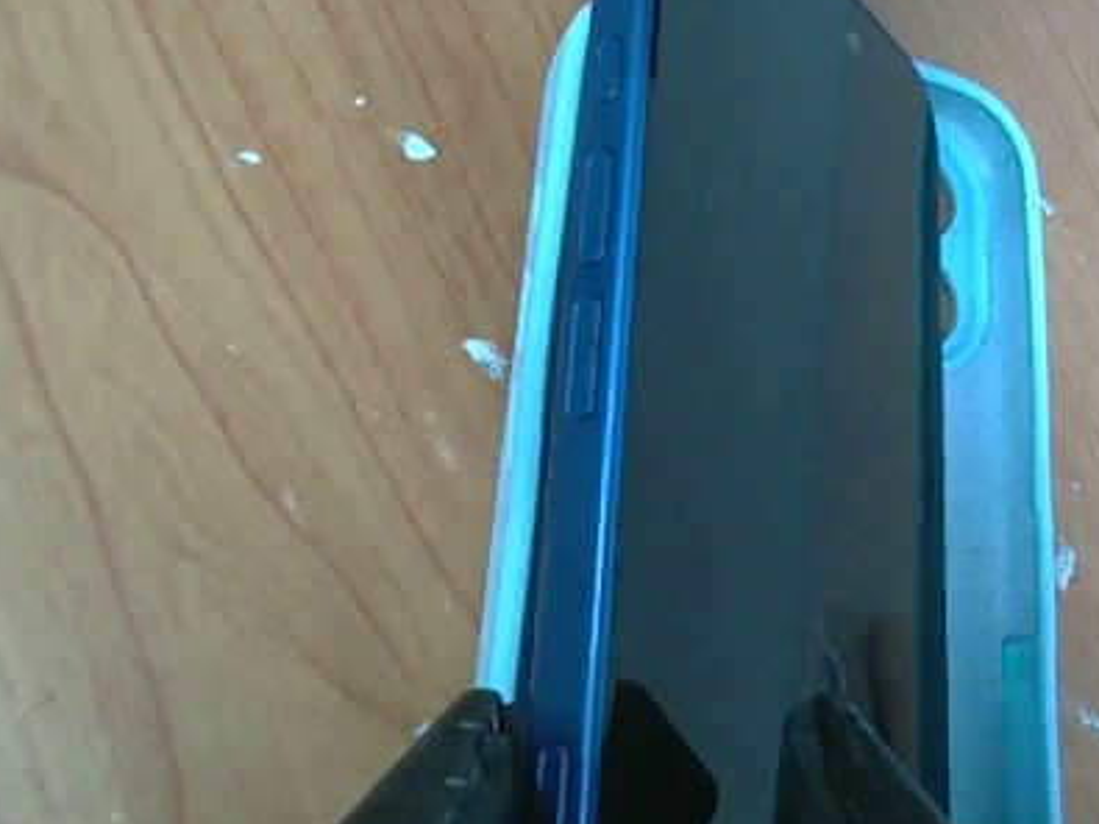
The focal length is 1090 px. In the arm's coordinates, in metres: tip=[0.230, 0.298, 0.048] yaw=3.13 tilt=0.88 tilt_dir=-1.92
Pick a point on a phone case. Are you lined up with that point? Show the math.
Phone case: pixel (1008, 814)
Going straight down, the gripper lands at: (661, 733)
Gap right in the image ≈ 0.059 m
Gap up in the image ≈ -0.010 m
Image right, in the arm's axes = (cos(yaw), sin(yaw)) = (cos(3.13), sin(3.13)) = (-1.000, 0.012)
Image up, in the arm's axes = (-sin(yaw), cos(yaw)) = (-0.012, -1.000)
Move = gap right · image right + gap up · image up = 0.059 · (-1.000, 0.012) + (-0.010) · (-0.012, -1.000) = (-0.059, 0.011) m
New position = tip + move = (0.230, 0.298) + (-0.059, 0.011) = (0.171, 0.309) m
Length of the move = √((-0.059)² + 0.011²) = 0.060 m
Lined up (within 0.02 m)? 0.060 ≥ 0.02, so no
